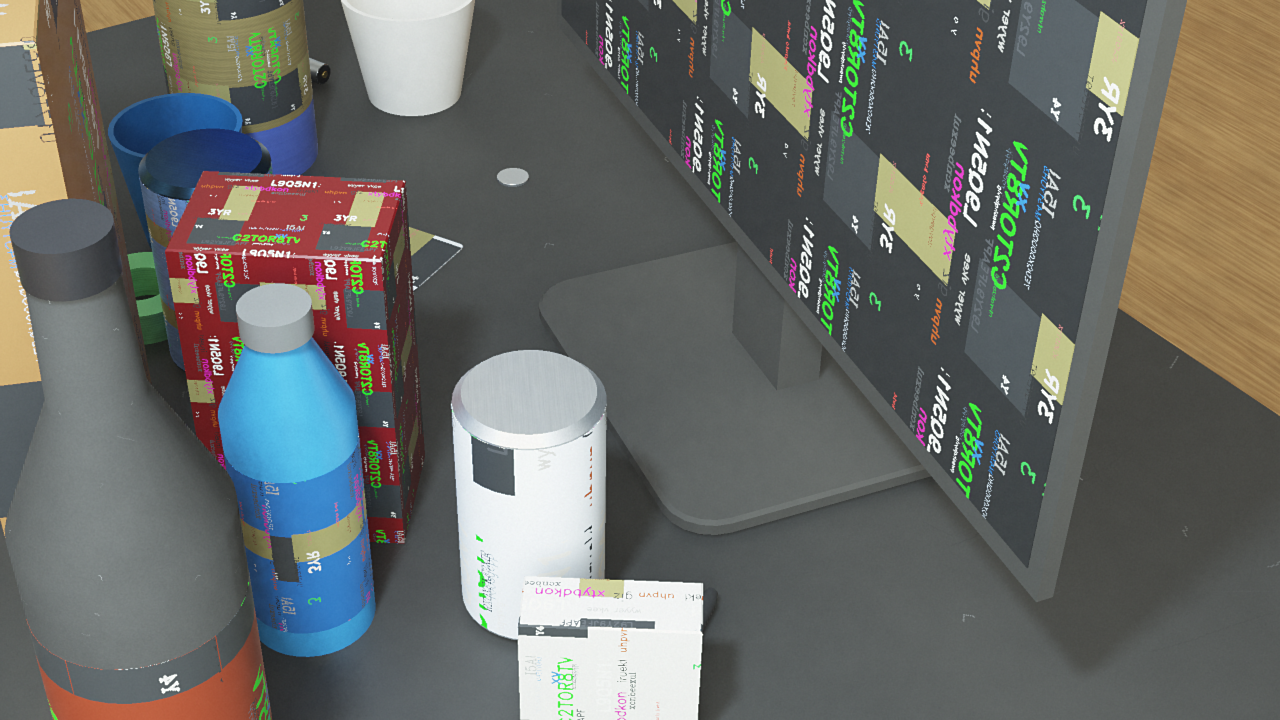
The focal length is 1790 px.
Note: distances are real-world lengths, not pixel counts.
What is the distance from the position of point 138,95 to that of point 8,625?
1.608 ft

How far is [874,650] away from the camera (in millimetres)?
813

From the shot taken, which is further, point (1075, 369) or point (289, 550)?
point (289, 550)

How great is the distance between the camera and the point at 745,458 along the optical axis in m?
0.902

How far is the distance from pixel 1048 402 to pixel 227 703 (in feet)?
1.053

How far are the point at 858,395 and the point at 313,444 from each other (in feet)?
1.072

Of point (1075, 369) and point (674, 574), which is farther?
point (674, 574)

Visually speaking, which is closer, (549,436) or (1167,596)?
(549,436)

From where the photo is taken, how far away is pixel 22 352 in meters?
0.682

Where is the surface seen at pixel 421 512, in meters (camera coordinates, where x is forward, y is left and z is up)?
(0.880, 0.107, -0.075)

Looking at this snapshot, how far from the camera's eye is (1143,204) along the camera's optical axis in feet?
8.025

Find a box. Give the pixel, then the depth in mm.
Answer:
(609, 649), 732 mm

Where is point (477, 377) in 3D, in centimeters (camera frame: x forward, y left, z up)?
(76.8, 7.0, -0.8)

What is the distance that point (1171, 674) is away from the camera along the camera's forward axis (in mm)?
805

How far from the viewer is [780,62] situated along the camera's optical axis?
2.717ft

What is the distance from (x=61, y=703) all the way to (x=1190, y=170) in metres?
2.171

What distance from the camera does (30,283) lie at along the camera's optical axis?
531mm

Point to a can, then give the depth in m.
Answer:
[527, 479], 0.748 m

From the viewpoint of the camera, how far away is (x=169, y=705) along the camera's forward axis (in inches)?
24.02
